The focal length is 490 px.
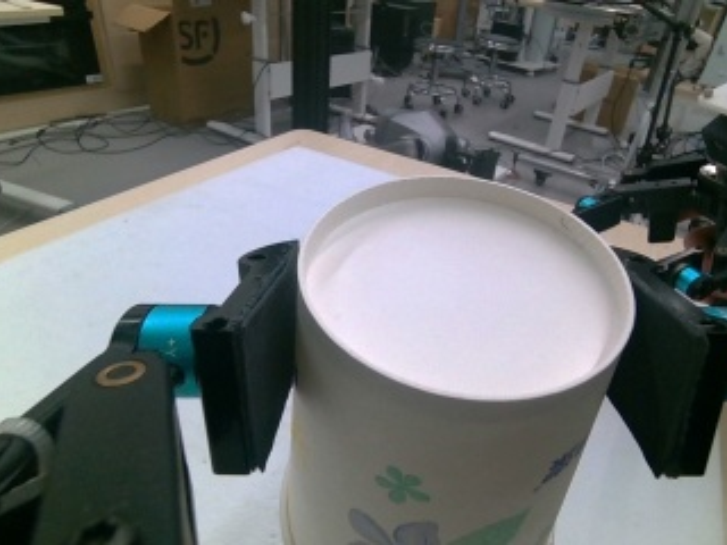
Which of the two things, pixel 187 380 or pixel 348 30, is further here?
pixel 348 30

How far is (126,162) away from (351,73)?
3.899 feet

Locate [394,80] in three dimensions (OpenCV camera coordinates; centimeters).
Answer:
(23.6, -144.4, 369.7)

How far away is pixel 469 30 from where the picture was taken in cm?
395.8

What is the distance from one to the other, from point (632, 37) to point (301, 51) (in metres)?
0.92

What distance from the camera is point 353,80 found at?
264.6 cm

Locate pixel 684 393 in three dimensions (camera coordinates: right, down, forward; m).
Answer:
(0.047, 0.018, 0.068)

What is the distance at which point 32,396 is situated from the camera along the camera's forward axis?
11.38 inches

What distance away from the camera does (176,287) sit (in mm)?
383

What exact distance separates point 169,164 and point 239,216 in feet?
6.06

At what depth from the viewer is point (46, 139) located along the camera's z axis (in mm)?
2268

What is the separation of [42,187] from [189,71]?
2.940ft

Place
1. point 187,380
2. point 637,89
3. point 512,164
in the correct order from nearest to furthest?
point 187,380
point 512,164
point 637,89

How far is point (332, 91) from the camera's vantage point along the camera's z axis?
2921mm

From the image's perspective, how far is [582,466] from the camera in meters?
0.27

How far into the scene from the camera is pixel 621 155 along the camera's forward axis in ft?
8.83

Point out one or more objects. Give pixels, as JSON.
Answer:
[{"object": "paper cup", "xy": [450, 375]}]

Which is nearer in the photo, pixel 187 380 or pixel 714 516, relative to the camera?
pixel 187 380
